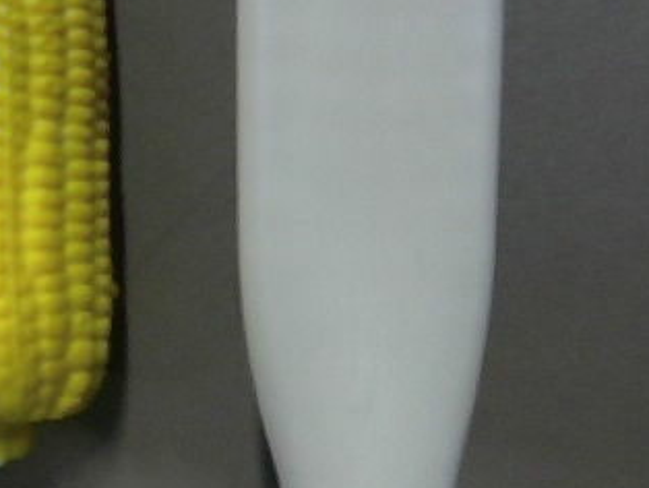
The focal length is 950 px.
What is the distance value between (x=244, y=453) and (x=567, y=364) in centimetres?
7.4

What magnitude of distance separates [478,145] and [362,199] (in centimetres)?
1.6

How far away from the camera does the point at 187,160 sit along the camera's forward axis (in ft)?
0.702

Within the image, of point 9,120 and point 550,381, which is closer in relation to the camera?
point 9,120

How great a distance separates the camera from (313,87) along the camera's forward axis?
0.112m

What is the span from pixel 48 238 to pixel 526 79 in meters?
0.102

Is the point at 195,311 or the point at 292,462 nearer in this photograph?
the point at 292,462

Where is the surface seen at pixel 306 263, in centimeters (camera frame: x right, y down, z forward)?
(-0.2, 0.2, 11.4)

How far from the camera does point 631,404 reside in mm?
199

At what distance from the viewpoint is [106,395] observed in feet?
0.729

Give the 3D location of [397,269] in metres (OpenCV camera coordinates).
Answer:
(0.009, 0.003, 0.114)

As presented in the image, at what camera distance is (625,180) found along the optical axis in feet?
0.642

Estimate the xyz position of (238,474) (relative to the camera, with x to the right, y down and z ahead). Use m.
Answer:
(-0.020, 0.052, 0.217)

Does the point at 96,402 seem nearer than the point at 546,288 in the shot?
No

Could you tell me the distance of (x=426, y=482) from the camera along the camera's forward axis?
118 millimetres

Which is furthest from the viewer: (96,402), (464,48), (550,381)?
(96,402)

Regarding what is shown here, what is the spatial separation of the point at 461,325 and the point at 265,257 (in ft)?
0.083

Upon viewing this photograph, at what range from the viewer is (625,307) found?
0.648ft

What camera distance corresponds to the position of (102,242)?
0.654 ft

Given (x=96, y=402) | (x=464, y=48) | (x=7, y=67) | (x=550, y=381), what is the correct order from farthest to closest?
1. (x=96, y=402)
2. (x=550, y=381)
3. (x=7, y=67)
4. (x=464, y=48)

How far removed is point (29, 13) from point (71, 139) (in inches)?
1.02

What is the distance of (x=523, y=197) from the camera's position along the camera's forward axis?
0.200 meters
